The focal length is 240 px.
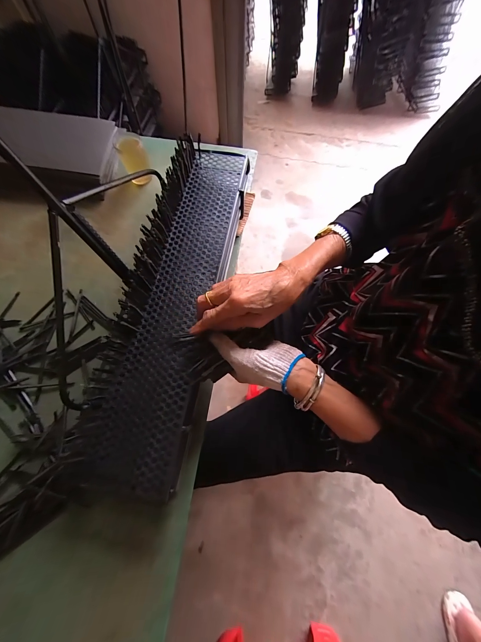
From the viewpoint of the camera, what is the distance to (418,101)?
1.473m

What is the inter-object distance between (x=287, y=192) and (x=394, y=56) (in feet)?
3.044

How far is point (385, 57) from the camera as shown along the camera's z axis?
4.340 ft

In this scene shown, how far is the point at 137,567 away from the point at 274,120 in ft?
6.828

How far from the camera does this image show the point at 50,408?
16.28 inches

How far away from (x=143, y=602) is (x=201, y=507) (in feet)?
1.997

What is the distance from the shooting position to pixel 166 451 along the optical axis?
33.0 centimetres

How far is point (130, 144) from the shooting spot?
511 millimetres

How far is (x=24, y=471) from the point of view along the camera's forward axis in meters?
0.383

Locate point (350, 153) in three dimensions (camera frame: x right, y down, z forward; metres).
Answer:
(0.658, -1.008, 1.443)

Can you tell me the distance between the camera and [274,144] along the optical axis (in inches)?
57.13

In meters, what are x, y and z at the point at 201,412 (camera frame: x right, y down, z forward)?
(-0.067, 0.154, 0.407)

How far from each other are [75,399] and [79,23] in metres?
1.379

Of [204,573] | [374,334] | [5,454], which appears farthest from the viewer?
[204,573]

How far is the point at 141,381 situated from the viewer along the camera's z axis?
354 millimetres

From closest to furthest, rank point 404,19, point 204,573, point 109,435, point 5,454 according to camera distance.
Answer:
point 109,435
point 5,454
point 204,573
point 404,19

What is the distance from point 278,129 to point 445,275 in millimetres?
1753

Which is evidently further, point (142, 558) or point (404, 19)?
point (404, 19)

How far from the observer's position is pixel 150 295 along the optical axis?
1.300 feet

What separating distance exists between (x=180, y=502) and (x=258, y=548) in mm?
708

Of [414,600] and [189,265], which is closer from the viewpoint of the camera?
[189,265]

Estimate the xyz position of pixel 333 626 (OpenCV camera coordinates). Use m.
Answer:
(0.306, 1.005, 0.790)
